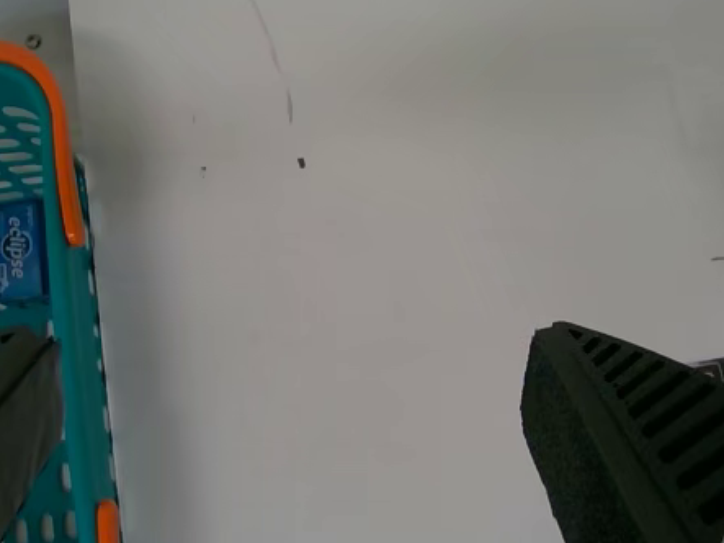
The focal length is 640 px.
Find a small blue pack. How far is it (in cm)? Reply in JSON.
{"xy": [18, 251], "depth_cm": 48.9}
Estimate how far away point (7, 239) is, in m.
0.491
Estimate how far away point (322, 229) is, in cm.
37.2
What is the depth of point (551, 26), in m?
0.393
